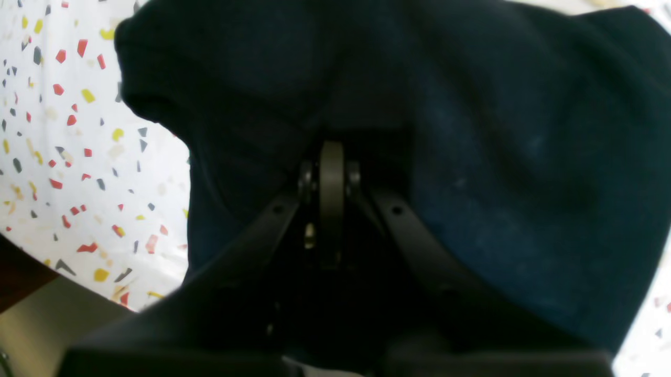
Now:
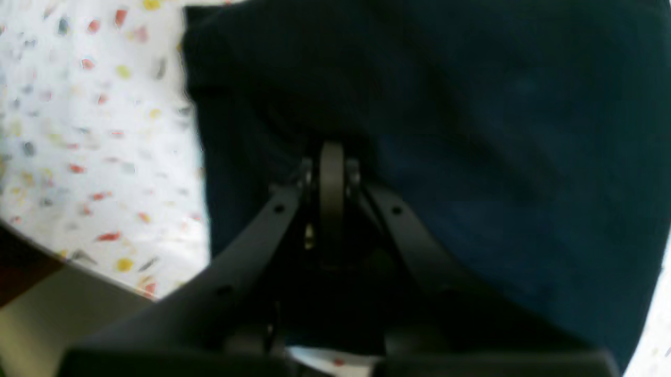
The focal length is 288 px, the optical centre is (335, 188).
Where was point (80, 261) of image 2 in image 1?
[61, 271]
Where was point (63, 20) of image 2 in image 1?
[37, 50]
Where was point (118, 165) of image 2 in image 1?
[90, 181]
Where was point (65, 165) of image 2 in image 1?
[46, 180]
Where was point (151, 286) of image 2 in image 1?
[125, 296]
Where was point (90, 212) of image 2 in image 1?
[70, 225]
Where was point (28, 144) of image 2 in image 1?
[16, 161]
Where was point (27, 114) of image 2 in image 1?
[13, 134]
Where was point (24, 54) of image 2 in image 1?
[8, 80]
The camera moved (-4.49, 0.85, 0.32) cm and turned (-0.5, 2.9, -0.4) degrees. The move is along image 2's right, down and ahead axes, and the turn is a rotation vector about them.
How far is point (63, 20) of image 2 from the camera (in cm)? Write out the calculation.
In image 1: (37, 50)
Lens distortion: too large to triangulate
Estimated depth ≈ 19.0 cm
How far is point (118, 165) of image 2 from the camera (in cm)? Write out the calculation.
In image 1: (90, 181)
Lens distortion: small
Without the rotation = (90, 181) rotated by (0.5, -2.9, 0.4) degrees = (64, 176)
Disparity in x = 64 − 118 = -54 px
Pixels from centre = 64 − 335 = -271 px
Depth = (focal length × move right − pixels from centre × move ahead) / disparity = (288 × (-4.49) − (-271) × 0.32) / (-54) = (-1293.12 − (-86.72)) / (-54) = -1206.4 / (-54) = 22.3 cm
